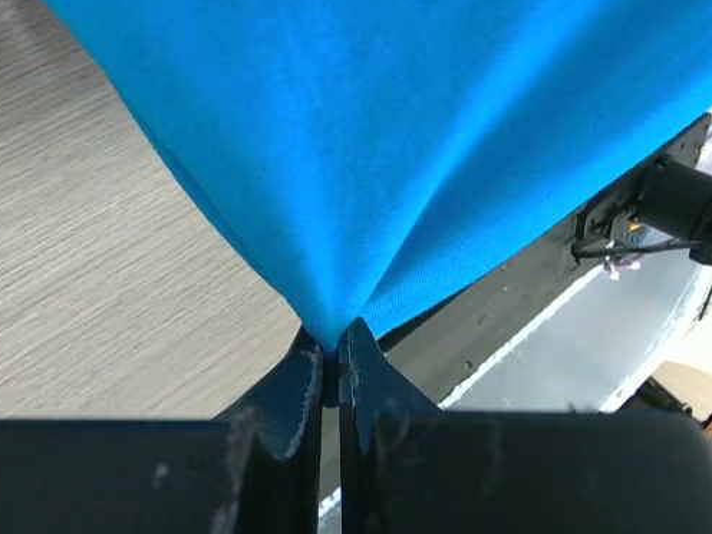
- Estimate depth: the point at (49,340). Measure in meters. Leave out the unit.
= 0.226
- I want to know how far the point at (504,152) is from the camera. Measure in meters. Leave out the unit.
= 0.160
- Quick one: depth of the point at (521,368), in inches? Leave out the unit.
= 22.6
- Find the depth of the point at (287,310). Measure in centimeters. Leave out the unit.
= 31.0
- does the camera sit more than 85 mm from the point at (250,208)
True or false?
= True.
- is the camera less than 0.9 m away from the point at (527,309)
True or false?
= True.
